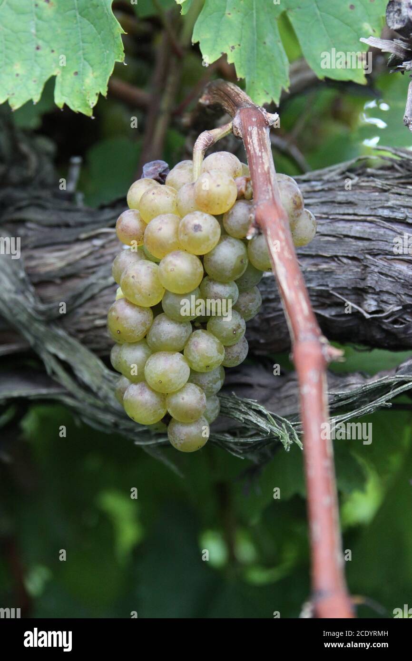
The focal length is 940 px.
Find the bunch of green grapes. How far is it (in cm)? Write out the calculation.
Position in the image: (190, 292)
Edges: (158, 427), (221, 152)
Size in the image = √((221 − 158)² + (427 − 152)²) = 282 px
Physical size ≈ 10.1 cm
Distance = focal length × physical size ÷ size in the image = 940 × 10.1 ÷ 282 = 33.7 cm
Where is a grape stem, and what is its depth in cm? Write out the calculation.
Position in the image: (302, 350)
Edges: (239, 88), (346, 615)
Size in the image = √((346 − 239)² + (615 − 88)²) = 538 px
Physical size ≈ 14.8 cm
Distance = focal length × physical size ÷ size in the image = 940 × 14.8 ÷ 538 = 25.9 cm
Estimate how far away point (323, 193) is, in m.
0.414
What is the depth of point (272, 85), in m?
0.399
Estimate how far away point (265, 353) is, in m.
0.423
